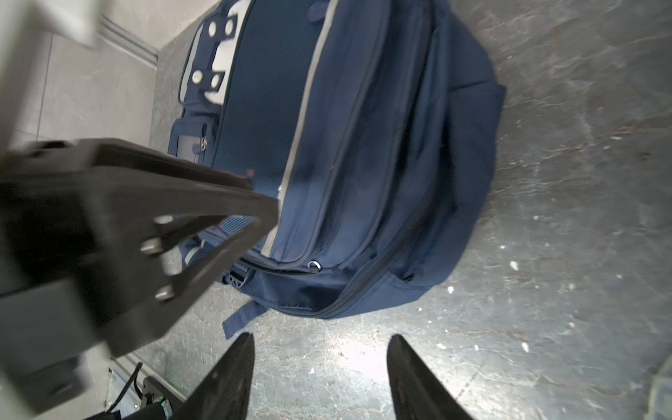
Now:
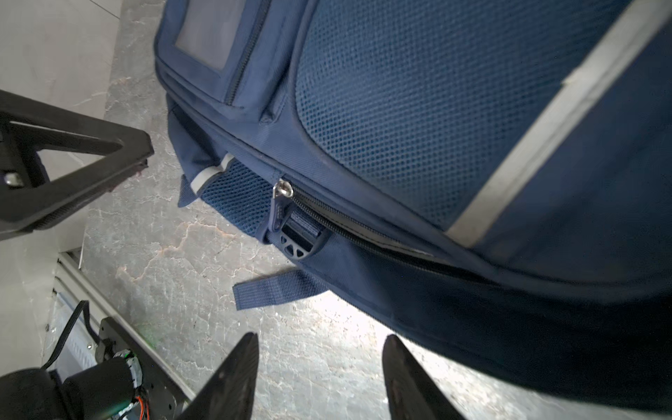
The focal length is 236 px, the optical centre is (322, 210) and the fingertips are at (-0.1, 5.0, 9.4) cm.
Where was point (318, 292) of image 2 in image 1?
[266, 310]
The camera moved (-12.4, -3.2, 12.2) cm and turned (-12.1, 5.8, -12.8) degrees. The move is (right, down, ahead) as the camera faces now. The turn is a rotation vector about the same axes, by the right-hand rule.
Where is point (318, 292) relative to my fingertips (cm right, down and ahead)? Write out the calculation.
In image 1: (266, 310)
Lens distortion: small
Corrected for the turn = (266, 310) rotated by (12.1, -5.8, 12.8) degrees = (229, 241)
Parallax in x = 229 - 318 = -89 px
Pixels from centre = 229 - 322 = -93 px
Depth = (focal length * move right - pixels from centre * move ahead) / parallax = (236 * (-12.4) - (-93) * 12.2) / (-89) = (-2926.4 - (-1134.6)) / (-89) = -1791.8 / (-89) = 20.1 cm
Right of the camera ≈ -0.4 cm
Down from the camera ≈ 6.6 cm
From the fingertips = (right, down, depth) - fingertips = (-0.4, 6.6, 20.1) - (-0.1, 5.0, 9.4) = (-0.3, 1.6, 10.7) cm
Between the fingers? no
